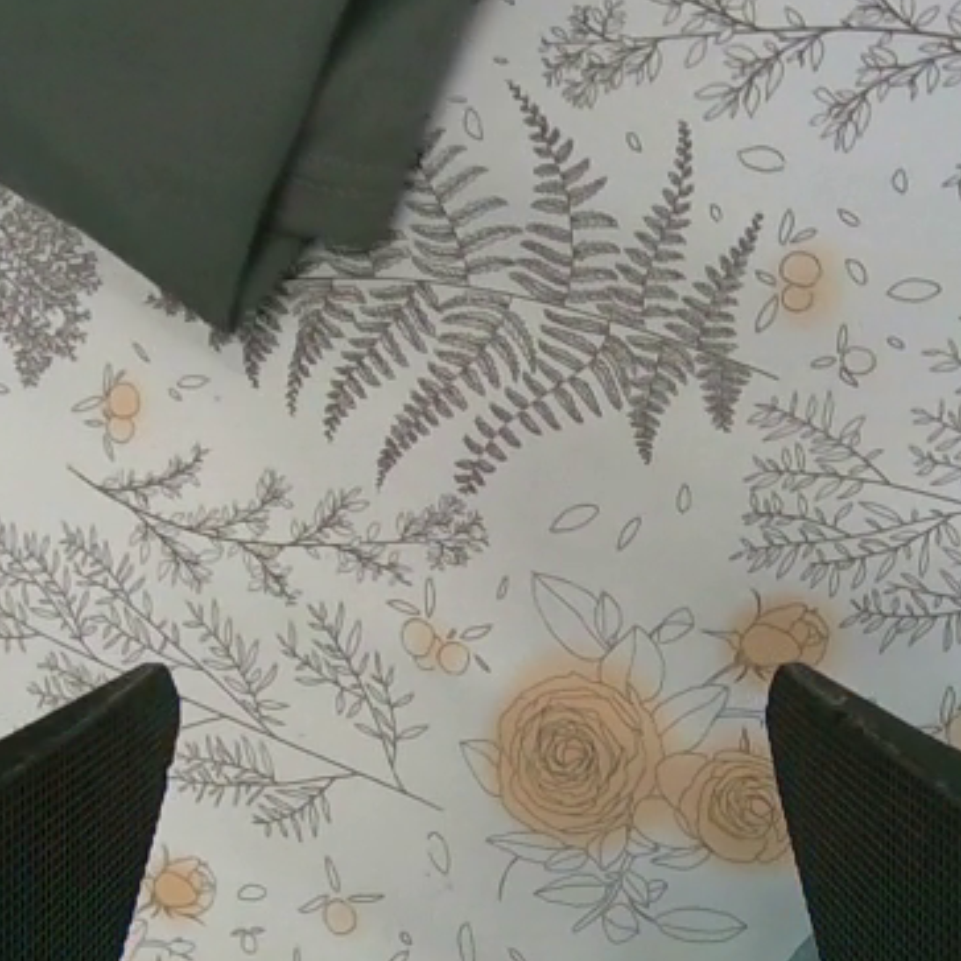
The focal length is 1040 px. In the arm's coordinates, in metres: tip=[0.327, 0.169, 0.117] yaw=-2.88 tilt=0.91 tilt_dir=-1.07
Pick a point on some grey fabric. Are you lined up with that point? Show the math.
Grey fabric: pixel (204, 83)
Spot straight below the gripper: (597, 636)
Gap right in the picture ≈ -0.092 m
Gap up in the picture ≈ 0.133 m
Picture right, in the arm's axes = (cos(yaw), sin(yaw)) = (cos(-2.88), sin(-2.88)) = (-0.966, -0.259)
Picture up, in the arm's axes = (-sin(yaw), cos(yaw)) = (0.259, -0.966)
Move = gap right · picture right + gap up · picture up = -0.092 · (-0.966, -0.259) + 0.133 · (0.259, -0.966) = (0.123, -0.105) m
New position = tip + move = (0.327, 0.169) + (0.123, -0.105) = (0.450, 0.064) m
Distance to move = √(0.123² + (-0.105)²) = 0.162 m
Lined up (within 0.02 m)? 0.162 ≥ 0.02, so no
